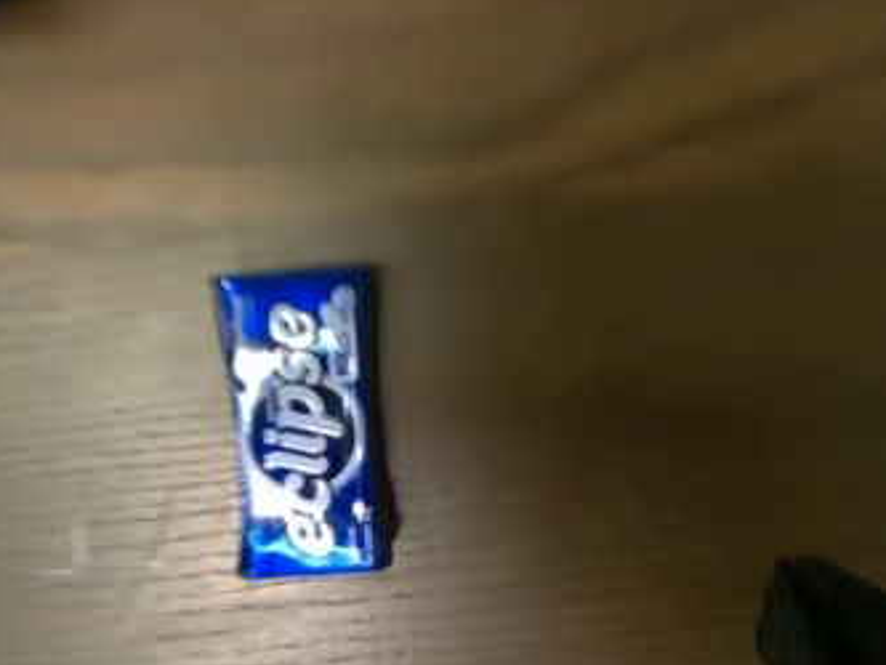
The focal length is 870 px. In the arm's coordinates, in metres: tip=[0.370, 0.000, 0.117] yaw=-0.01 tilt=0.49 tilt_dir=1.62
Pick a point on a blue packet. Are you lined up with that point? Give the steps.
Blue packet: pixel (304, 426)
Going straight down, the gripper lands at: (385, 397)
Offset right in the picture ≈ -0.020 m
Offset up in the picture ≈ -0.005 m
Picture right, in the arm's axes = (cos(yaw), sin(yaw)) = (cos(-0.01), sin(-0.01)) = (1.000, -0.010)
Picture up, in the arm's axes = (-sin(yaw), cos(yaw)) = (0.010, 1.000)
Move = offset right × picture right + offset up × picture up = -0.020 × (1.000, -0.010) + (-0.005) × (0.010, 1.000) = (-0.020, -0.005) m
Goal = tip + move = (0.370, 0.000) + (-0.020, -0.005) = (0.350, -0.005) m
Length of the move = √((-0.020)² + (-0.005)²) = 0.021 m
Lined up (within 0.02 m)? 0.021 ≥ 0.02, so no
